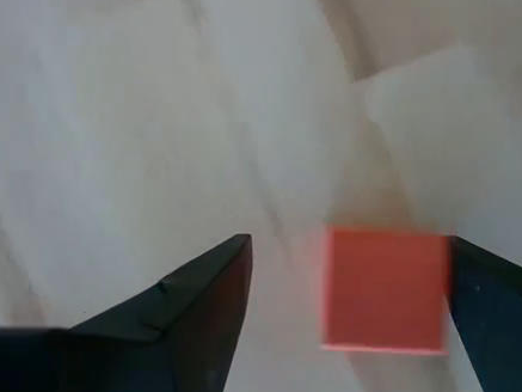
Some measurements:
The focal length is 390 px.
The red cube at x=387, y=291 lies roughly 19mm from the fingertips.
